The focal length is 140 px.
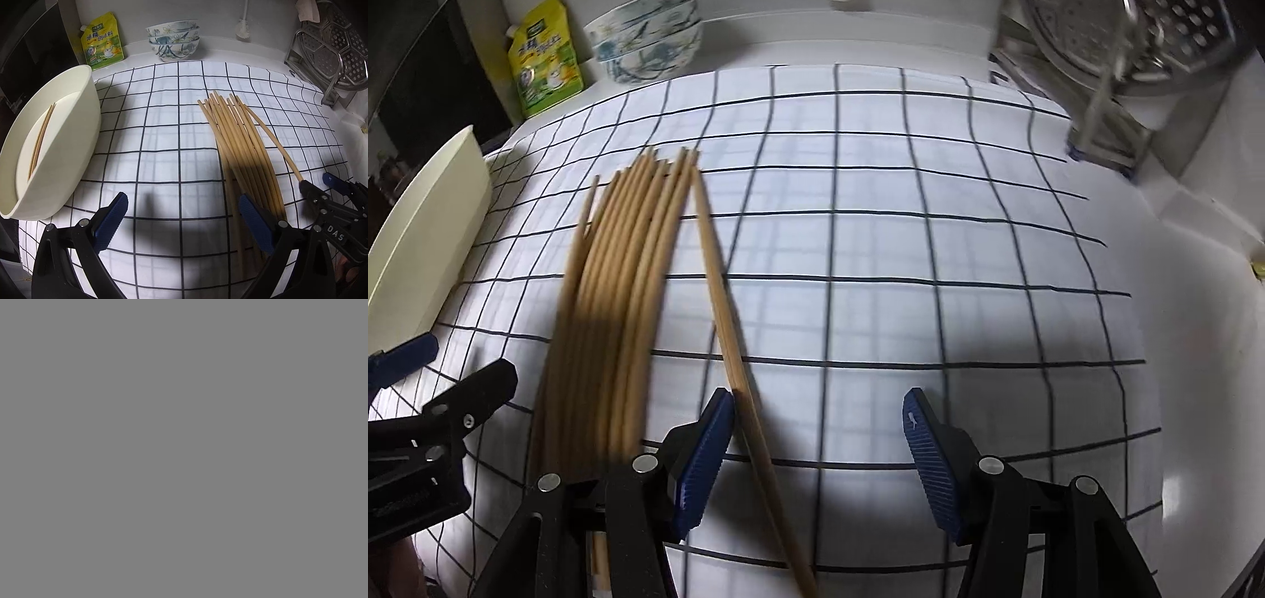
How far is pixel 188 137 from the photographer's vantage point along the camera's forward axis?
174 millimetres

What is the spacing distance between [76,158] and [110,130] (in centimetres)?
7.6

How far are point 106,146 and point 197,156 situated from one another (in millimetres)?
123

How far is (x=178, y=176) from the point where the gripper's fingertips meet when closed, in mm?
23

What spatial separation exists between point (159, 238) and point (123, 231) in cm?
3.9

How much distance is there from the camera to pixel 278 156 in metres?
0.158

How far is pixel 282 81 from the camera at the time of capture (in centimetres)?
21.8

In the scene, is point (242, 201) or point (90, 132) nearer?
point (242, 201)

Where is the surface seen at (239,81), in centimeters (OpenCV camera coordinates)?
(10.7, -14.0, 23.0)

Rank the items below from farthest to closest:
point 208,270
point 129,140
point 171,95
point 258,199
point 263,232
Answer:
point 171,95 > point 129,140 > point 258,199 > point 208,270 > point 263,232

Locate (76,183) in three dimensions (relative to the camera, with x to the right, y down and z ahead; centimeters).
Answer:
(-13.0, 3.5, 13.2)

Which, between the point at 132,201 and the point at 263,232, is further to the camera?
the point at 132,201

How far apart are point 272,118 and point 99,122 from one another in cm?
26.5

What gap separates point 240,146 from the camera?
0.162 meters

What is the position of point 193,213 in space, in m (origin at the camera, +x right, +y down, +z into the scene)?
(0.010, 0.059, 0.131)

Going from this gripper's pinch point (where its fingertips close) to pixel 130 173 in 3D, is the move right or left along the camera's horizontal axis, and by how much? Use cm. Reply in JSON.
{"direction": "left", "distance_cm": 6.1}

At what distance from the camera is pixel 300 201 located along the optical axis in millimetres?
127

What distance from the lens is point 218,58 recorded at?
29.7 centimetres

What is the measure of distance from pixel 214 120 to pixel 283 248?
0.550ft

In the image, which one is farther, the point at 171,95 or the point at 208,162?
the point at 171,95

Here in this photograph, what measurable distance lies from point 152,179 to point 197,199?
0.173 ft

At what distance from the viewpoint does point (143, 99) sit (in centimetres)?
21.2

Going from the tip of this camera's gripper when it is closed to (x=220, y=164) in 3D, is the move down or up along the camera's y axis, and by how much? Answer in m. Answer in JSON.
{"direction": "up", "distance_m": 0.024}

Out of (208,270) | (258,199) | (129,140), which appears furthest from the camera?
(129,140)

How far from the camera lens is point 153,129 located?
18.2 centimetres

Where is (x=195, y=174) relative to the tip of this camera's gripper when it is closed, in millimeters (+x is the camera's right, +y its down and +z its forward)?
(13, -13, 21)

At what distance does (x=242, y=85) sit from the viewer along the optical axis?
0.227 m
